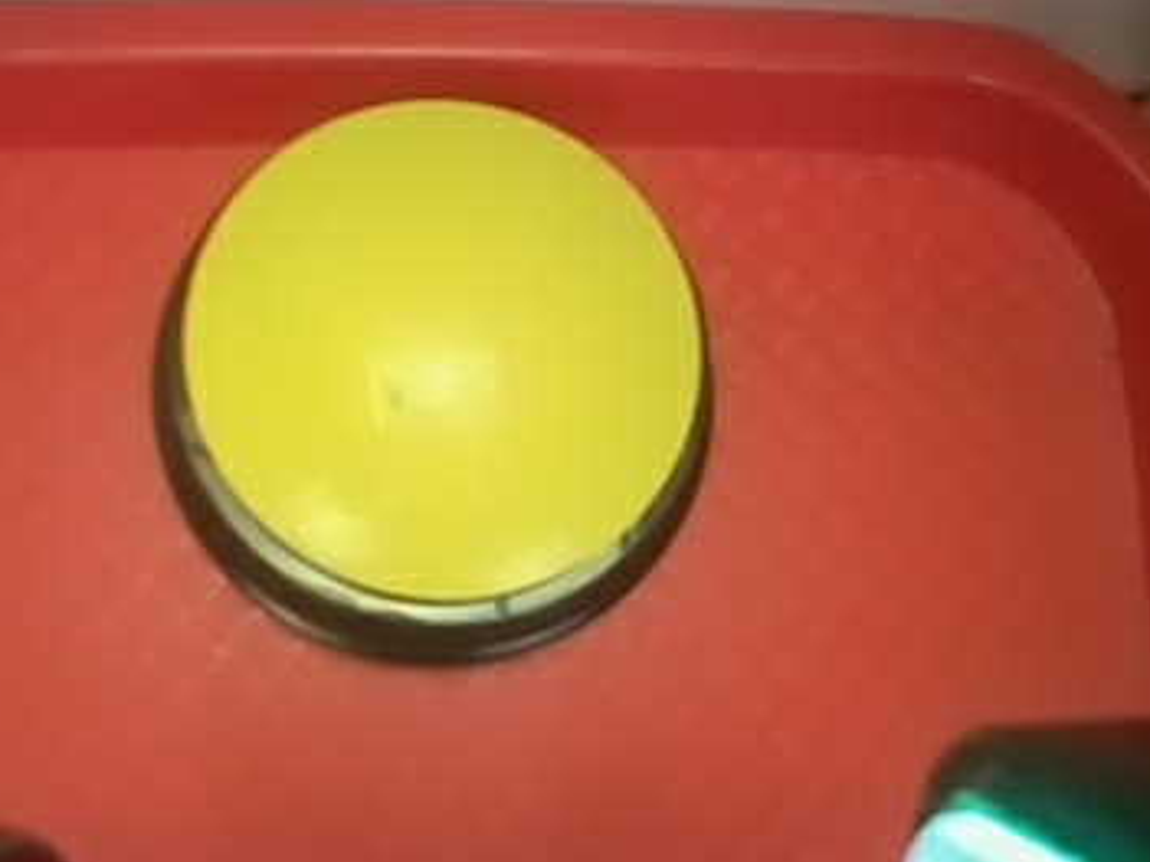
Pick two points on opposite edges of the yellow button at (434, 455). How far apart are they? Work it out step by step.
Physical size ≈ 8.1 cm
Edges: (434, 99), (434, 663)
Size in pixels = 663 - 99 = 564 px
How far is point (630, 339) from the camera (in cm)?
14.6
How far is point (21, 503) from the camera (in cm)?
16.9
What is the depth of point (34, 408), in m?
0.171
